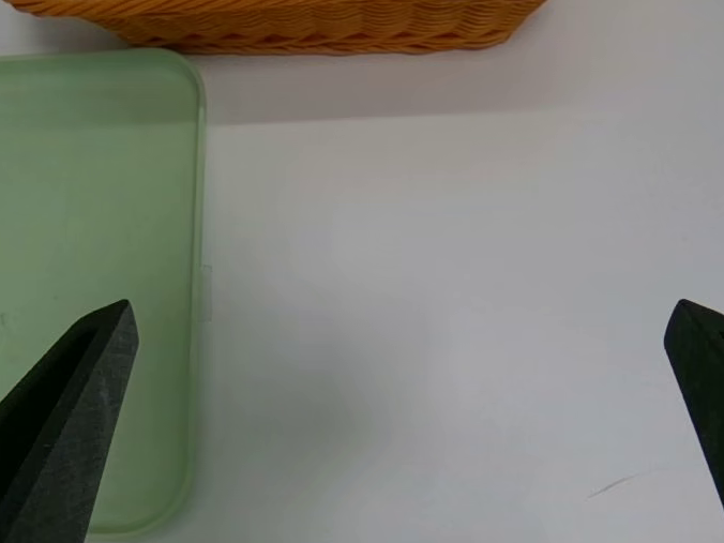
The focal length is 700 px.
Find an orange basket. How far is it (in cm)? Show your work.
Position in the image: (345, 8)
Endpoints: (18, 9), (534, 9)
Size in pixels = 534 - 18 = 516 px
Real size ~ 24.8 cm
Distance = focal length * real size / size in pixels = 700 * 24.8 / 516 = 33.6 cm
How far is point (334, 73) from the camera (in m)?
0.397
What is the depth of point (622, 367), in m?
0.343
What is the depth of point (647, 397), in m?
0.339
